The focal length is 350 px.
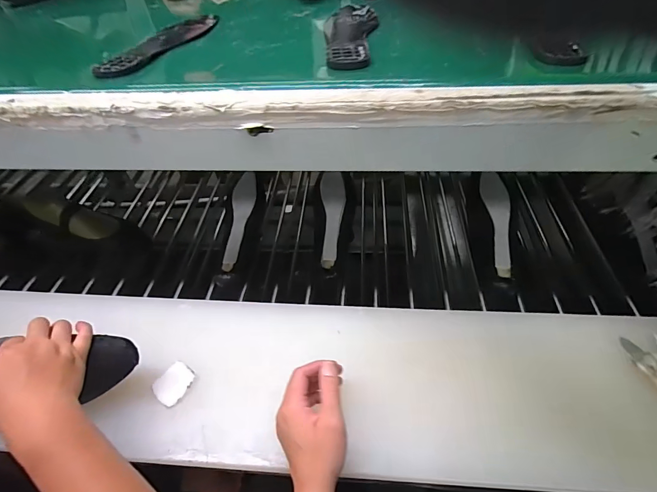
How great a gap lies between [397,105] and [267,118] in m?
0.139

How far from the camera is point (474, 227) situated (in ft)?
2.315

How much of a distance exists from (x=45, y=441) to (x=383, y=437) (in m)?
0.369

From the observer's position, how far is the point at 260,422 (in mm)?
456

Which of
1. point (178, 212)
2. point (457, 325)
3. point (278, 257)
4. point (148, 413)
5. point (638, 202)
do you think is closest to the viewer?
point (148, 413)

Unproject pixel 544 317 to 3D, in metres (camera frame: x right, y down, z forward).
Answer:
(0.336, 0.112, 0.541)

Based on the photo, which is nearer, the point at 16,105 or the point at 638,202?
the point at 16,105

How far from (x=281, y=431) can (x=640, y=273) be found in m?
0.668

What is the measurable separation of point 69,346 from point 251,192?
422mm

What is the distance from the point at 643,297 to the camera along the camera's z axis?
0.602 metres

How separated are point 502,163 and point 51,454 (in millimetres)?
557

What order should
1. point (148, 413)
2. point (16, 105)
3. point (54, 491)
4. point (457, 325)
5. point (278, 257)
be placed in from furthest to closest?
point (278, 257) → point (457, 325) → point (148, 413) → point (16, 105) → point (54, 491)

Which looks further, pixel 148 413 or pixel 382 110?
pixel 148 413

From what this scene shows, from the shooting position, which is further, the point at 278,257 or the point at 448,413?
the point at 278,257

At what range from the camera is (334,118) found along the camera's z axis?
1.252ft

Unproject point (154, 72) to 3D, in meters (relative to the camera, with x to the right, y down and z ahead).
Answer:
(-0.224, -0.223, 0.464)

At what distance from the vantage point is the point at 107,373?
1.398 ft

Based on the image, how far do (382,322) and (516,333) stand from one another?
0.200 m

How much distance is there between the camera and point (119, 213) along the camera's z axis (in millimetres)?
1115

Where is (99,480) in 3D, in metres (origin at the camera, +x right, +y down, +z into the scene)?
(-0.211, 0.217, 0.319)

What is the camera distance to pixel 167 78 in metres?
0.445

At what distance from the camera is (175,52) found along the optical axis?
515 millimetres

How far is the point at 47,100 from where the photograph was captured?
1.350 ft
